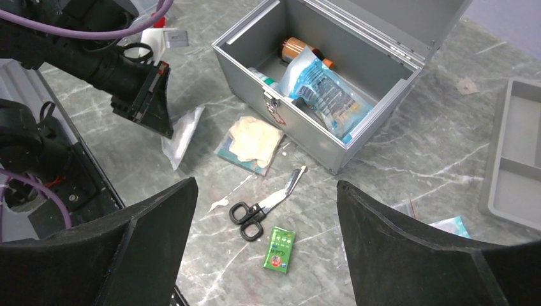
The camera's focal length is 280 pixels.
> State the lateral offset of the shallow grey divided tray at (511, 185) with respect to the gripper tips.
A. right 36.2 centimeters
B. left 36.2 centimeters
A
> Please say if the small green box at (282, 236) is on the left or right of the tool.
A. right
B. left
A
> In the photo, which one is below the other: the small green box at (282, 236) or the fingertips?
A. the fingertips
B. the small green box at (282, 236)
B
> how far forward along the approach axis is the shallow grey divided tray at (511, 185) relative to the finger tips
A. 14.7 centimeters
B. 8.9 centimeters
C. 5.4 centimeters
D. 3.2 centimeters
A
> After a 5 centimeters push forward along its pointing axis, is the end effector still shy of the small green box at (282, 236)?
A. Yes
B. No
A
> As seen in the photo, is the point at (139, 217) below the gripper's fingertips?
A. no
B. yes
B
